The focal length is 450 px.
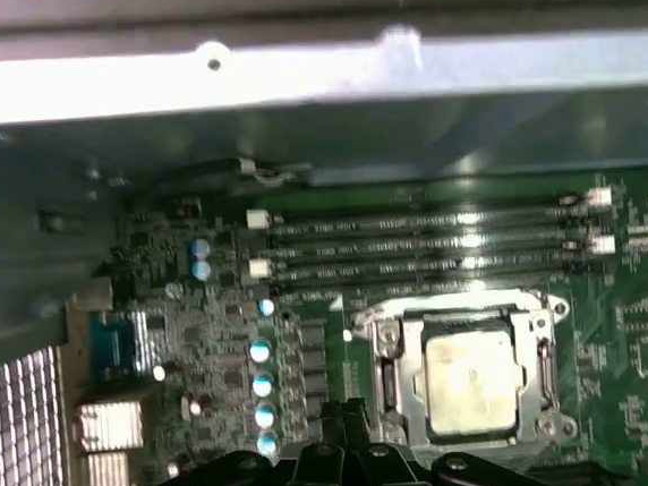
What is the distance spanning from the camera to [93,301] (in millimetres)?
173

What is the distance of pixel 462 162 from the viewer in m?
0.184

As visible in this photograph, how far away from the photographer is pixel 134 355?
197mm

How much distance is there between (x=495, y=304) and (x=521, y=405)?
0.150ft

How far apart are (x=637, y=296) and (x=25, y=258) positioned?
0.806 feet

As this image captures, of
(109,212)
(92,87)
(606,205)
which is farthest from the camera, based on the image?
(606,205)

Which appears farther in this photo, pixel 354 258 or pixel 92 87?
pixel 354 258

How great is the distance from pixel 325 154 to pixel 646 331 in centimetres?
17.6

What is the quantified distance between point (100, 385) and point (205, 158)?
11.4 cm

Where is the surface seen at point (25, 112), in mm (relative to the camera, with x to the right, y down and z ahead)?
(-36, -16, 53)

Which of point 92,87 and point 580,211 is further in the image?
point 580,211

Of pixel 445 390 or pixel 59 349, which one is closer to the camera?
pixel 59 349

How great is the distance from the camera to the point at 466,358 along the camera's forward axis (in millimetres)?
199

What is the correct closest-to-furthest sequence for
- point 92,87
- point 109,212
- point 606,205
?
1. point 92,87
2. point 109,212
3. point 606,205

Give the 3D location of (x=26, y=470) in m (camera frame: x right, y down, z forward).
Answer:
(-0.095, 0.073, 0.139)

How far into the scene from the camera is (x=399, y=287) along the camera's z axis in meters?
0.205

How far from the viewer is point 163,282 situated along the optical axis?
200mm

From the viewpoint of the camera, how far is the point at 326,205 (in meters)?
0.203

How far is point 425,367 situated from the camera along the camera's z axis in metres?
0.199

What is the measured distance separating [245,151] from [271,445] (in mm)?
131

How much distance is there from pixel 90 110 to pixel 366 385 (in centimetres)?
17.7

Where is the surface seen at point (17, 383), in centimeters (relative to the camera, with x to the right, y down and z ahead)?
(-9.7, 4.4, 13.9)

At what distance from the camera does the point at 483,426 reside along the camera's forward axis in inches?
7.86
